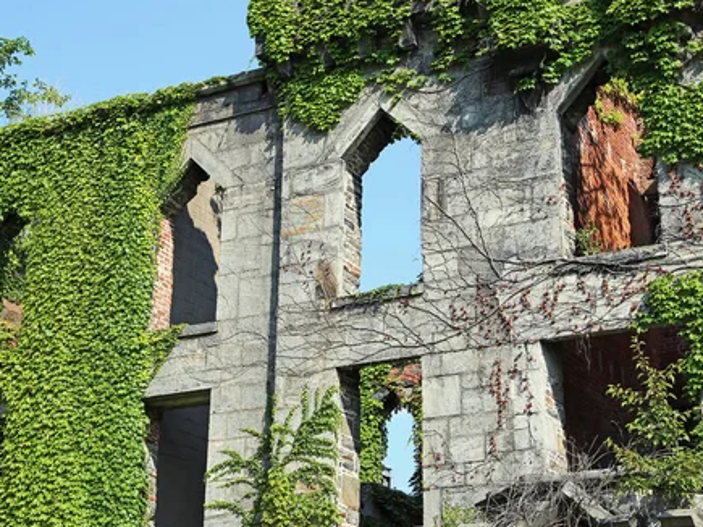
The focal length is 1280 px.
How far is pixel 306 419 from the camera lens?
14.1 m

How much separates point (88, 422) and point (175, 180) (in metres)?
3.21

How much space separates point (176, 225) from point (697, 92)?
9.08 metres

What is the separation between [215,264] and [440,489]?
8.26 metres

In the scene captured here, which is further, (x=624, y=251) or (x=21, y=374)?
(x=21, y=374)

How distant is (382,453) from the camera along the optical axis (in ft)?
61.3

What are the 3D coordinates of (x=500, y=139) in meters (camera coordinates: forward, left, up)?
(14.08, -1.63, 1.36)

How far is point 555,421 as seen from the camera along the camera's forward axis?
13.0 m

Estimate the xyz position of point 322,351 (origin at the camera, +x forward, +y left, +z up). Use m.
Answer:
(14.27, 0.32, -0.98)

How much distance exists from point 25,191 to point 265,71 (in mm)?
3694

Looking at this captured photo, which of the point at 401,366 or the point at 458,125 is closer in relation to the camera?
the point at 458,125

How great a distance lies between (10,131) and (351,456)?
6889 millimetres

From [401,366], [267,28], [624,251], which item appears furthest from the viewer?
[401,366]

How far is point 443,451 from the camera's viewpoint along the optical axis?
13.2 m

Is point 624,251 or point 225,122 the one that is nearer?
point 624,251

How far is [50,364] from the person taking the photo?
51.0 feet

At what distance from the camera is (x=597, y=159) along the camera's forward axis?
1655 cm

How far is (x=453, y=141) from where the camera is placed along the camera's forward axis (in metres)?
14.4

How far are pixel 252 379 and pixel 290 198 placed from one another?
2.18 m

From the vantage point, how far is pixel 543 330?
1315 centimetres

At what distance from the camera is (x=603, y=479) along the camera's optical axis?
11.4 metres

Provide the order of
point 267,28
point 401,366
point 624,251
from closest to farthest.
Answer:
point 624,251 < point 267,28 < point 401,366

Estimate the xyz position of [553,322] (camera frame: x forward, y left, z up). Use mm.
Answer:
(13151, -2075, -606)
